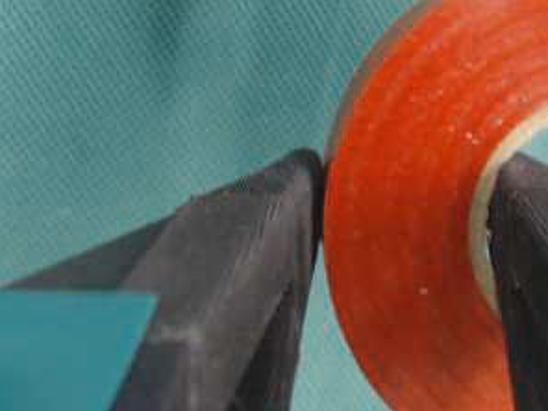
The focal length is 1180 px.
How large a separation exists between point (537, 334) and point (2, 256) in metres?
0.131

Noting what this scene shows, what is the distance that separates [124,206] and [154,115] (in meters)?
0.018

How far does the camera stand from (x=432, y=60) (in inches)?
5.40

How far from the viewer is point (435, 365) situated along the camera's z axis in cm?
14.6

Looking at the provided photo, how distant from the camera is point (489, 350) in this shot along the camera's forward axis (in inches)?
5.73

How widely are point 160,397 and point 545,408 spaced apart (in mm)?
50

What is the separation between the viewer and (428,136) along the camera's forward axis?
0.139m

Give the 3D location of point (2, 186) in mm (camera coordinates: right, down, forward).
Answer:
(-50, -4, 221)

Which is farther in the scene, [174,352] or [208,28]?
[208,28]

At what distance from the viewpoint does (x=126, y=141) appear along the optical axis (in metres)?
0.222

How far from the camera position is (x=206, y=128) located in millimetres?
222

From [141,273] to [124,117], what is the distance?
0.374 feet

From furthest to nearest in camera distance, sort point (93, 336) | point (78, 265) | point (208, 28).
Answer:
point (208, 28) → point (78, 265) → point (93, 336)

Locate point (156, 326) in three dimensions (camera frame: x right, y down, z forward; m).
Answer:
(-0.009, 0.009, 0.093)

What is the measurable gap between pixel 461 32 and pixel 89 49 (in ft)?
0.323

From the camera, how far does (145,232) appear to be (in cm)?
12.6

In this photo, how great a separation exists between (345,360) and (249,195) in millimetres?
103

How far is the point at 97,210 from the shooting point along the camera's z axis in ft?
0.735

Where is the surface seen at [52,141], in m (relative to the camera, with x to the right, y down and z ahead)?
(-0.041, -0.012, 0.220)

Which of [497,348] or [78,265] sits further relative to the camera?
[497,348]

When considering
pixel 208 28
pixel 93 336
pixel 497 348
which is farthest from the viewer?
pixel 208 28

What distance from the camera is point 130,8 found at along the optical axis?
0.216 meters
